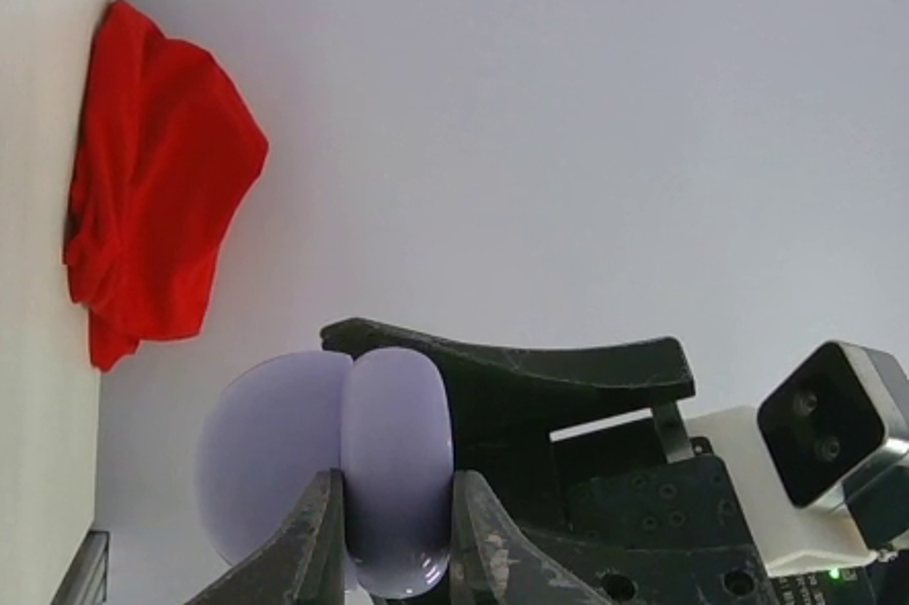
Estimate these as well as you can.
### What gripper opening do I need for the purple disc at (394,405)?
1.8 centimetres

### Along its longest axis, how long is the purple disc at (394,405)?
4.5 centimetres

